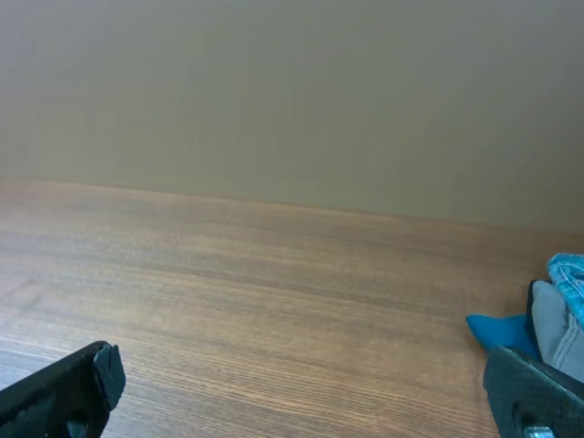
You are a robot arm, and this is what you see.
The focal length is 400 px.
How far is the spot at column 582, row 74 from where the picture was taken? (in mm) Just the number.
476

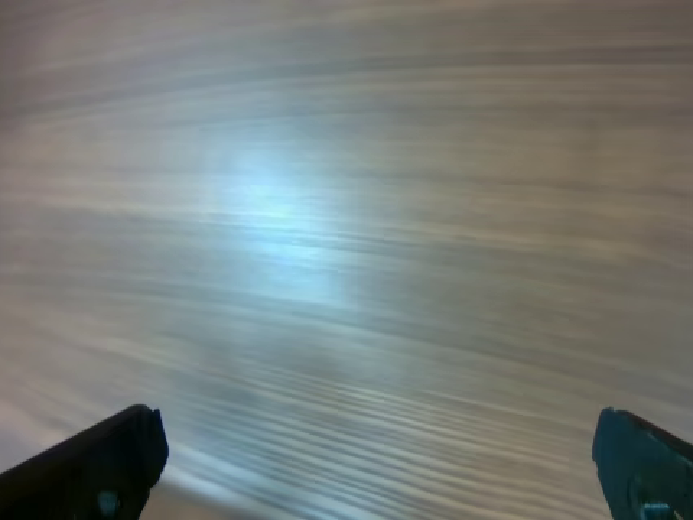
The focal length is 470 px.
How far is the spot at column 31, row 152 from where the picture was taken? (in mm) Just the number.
623

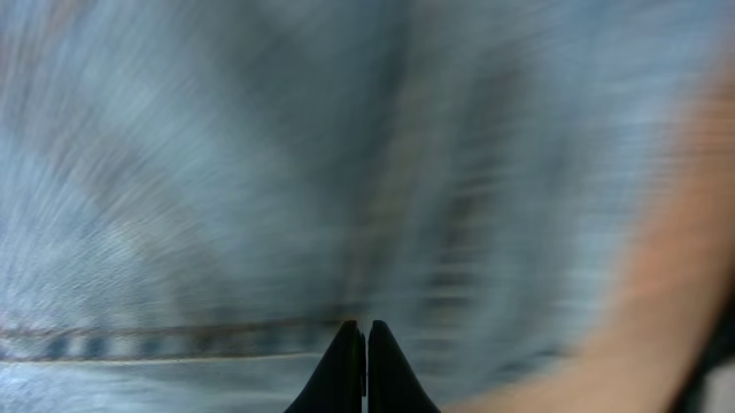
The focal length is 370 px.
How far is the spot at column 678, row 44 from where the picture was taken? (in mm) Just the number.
204

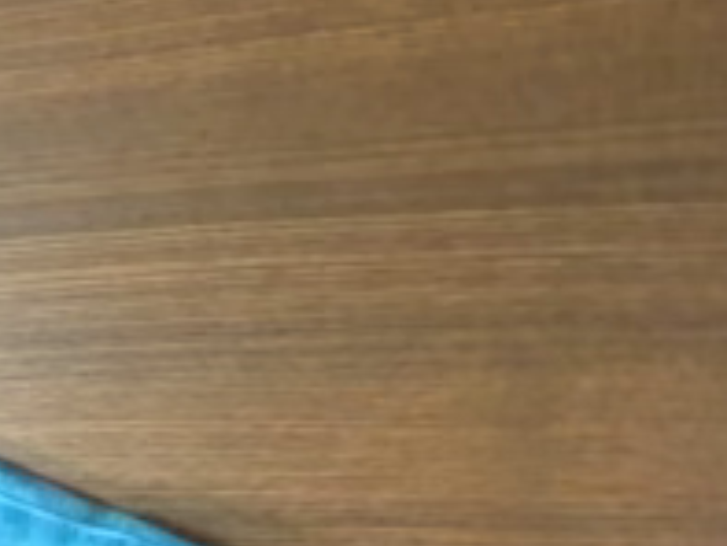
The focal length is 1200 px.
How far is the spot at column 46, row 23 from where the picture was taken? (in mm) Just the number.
433

